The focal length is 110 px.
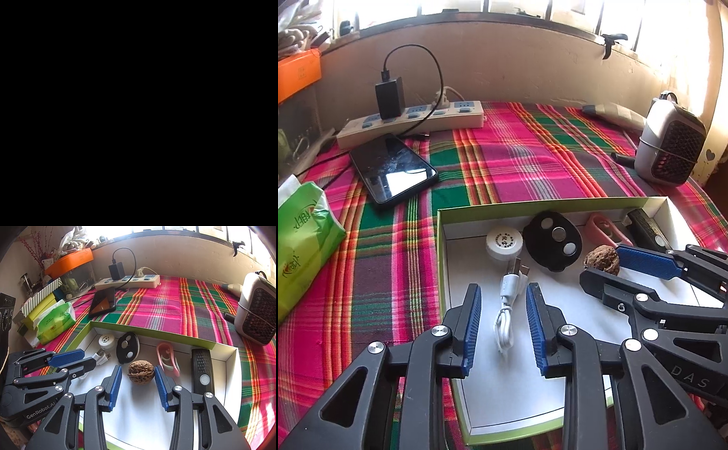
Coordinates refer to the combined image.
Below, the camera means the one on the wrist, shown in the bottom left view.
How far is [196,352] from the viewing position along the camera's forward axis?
0.386 feet

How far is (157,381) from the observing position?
101 millimetres

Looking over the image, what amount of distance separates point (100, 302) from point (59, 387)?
0.852 feet

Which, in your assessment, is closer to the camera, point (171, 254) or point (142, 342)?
point (142, 342)

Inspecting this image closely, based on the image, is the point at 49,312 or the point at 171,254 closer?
the point at 49,312

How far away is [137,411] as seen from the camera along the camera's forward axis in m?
0.107

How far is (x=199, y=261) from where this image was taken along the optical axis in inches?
11.11

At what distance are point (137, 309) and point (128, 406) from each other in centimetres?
19.6

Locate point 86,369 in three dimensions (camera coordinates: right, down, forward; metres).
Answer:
(-0.065, 0.036, 0.123)

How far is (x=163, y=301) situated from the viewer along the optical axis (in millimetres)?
238

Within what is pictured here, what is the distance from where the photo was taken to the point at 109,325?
6.54 inches

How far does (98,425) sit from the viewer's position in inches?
1.68

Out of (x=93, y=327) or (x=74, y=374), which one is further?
(x=93, y=327)

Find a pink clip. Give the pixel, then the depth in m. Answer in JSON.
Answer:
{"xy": [168, 359], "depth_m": 0.130}

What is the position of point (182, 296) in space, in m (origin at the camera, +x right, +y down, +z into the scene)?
(0.123, -0.122, 0.250)

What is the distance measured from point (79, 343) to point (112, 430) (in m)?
0.145

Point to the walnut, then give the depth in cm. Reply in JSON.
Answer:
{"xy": [140, 372], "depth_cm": 11.5}

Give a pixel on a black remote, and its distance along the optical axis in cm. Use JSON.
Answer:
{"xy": [202, 369], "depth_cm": 10.3}

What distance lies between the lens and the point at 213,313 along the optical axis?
0.187 meters

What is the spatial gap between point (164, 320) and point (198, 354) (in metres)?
0.103
